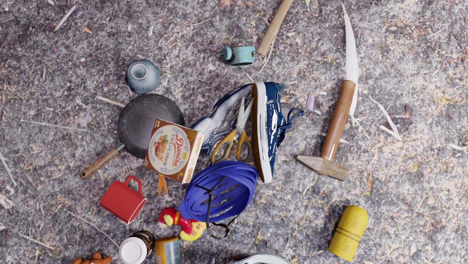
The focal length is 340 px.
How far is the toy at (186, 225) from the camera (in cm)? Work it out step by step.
Opposite edges: (159, 214), (201, 234)
Physical size across the line of sight ≈ 13.3 cm
Apparent size = √((201 − 159)² + (234 − 214)²) = 47 px
Distance from the camera = focal length × physical size ÷ apparent size = 340 × 13.3 ÷ 47 = 96.2 cm
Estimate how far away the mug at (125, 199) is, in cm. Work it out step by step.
Opposite edges: (137, 178), (114, 214)
Physical size across the line of sight ≈ 12.3 cm
Apparent size = √((137 − 114)² + (214 − 178)²) = 43 px
Distance from the camera = focal length × physical size ÷ apparent size = 340 × 12.3 ÷ 43 = 97.3 cm
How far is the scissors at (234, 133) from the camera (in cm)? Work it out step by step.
Opposite edges: (244, 96), (241, 162)
Physical size across the line of sight ≈ 18.5 cm
Apparent size = √((244 − 241)² + (162 − 96)²) = 66 px
Distance from the camera = focal length × physical size ÷ apparent size = 340 × 18.5 ÷ 66 = 95.3 cm
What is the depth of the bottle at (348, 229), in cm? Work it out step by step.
Opposite edges: (360, 206), (338, 256)
Physical size across the line of sight ≈ 15.6 cm
Apparent size = √((360 − 338)² + (256 − 206)²) = 55 px
Distance from the camera = focal length × physical size ÷ apparent size = 340 × 15.6 ÷ 55 = 96.4 cm
